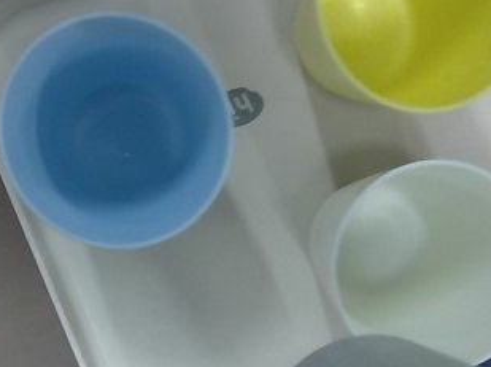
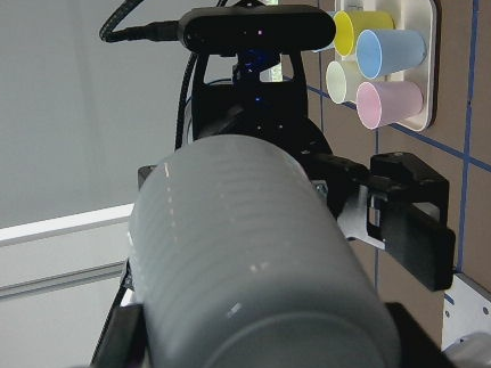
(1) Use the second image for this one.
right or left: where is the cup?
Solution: right
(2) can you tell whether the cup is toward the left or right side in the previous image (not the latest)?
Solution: left
